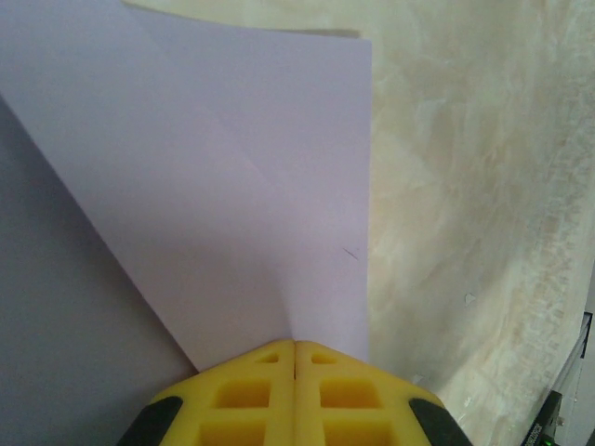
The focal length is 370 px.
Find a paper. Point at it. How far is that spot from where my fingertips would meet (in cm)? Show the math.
Where the fingertips would meet: pixel (294, 359), depth: about 9.4 cm
Paper: pixel (207, 143), depth: about 6.9 cm
Ahead = object depth - fingertip depth = 6.9 - 9.4 = -2.5 cm
Right of the fingertips: about -1.7 cm
Down from the fingertips: about -5.0 cm
Straight-line distance = sqrt(ahead^2 + right^2 + down^2) = sqrt((-2.5)^2 + (-1.7)^2 + (-5.0)^2) = 5.8 cm
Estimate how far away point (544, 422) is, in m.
0.39
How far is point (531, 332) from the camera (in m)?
0.29
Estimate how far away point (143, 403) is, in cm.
6.9
